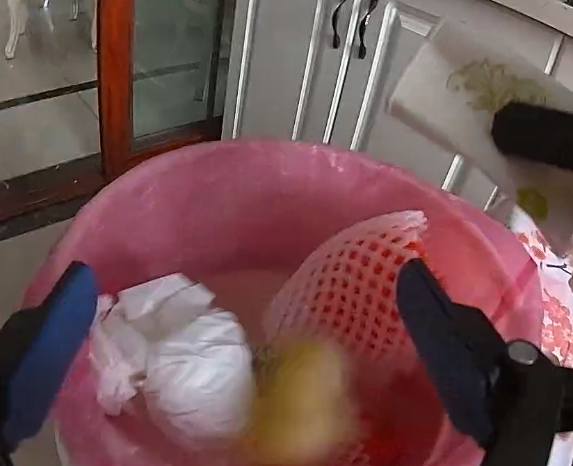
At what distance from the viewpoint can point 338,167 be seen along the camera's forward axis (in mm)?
283

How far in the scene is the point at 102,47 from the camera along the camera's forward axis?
0.93 meters

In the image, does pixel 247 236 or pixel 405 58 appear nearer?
pixel 247 236

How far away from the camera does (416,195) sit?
268 millimetres

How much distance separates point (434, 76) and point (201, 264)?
211 millimetres

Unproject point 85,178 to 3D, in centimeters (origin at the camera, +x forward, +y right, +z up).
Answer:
(123.6, -62.7, 15.5)

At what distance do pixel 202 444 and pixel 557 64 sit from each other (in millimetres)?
641

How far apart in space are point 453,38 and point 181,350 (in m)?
0.17

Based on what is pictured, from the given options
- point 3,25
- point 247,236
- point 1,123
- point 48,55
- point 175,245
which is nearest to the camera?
point 175,245

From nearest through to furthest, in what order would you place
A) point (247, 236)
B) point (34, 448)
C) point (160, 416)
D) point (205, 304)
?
1. point (160, 416)
2. point (205, 304)
3. point (247, 236)
4. point (34, 448)

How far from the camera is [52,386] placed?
8.3 cm

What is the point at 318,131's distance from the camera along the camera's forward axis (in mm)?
939

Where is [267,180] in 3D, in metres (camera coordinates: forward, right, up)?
(0.286, -0.013, 0.035)

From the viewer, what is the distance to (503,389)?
74 millimetres

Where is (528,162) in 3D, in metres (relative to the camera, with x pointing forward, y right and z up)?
(0.132, 0.085, 0.021)

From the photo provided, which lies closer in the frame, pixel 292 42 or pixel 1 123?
pixel 292 42

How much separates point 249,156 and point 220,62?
110.8 cm

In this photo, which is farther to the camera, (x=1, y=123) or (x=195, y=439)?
(x=1, y=123)

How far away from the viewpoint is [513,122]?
128 millimetres

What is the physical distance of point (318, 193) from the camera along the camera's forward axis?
291 mm

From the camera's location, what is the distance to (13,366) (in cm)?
7.1

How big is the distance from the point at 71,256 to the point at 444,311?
0.526ft

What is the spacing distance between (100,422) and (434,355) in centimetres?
10.9
